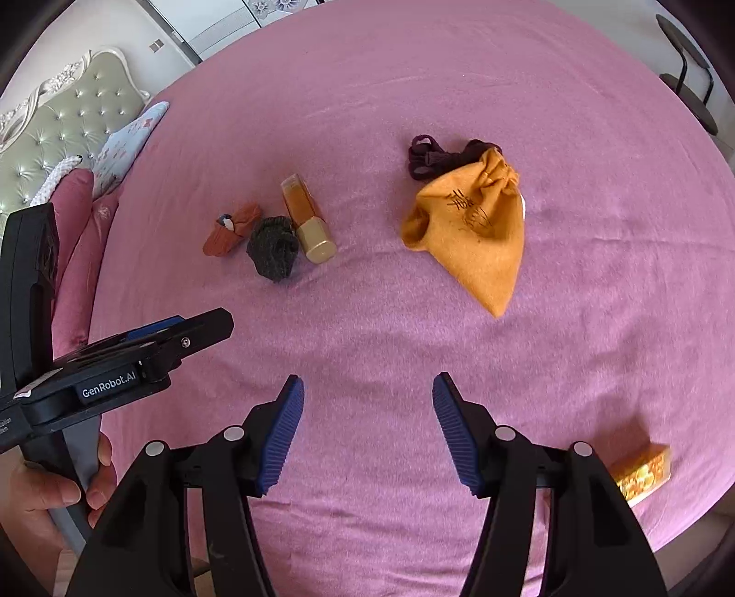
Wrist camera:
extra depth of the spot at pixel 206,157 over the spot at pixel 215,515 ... 40.0 cm
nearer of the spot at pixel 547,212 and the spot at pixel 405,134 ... the spot at pixel 547,212
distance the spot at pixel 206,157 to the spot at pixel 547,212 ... 58.6 cm
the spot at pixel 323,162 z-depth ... 32.6 cm
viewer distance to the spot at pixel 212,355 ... 30.5 cm
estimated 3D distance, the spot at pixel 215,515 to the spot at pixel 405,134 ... 37.4 cm
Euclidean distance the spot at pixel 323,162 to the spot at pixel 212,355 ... 28.0 cm
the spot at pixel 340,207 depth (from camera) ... 29.7 cm
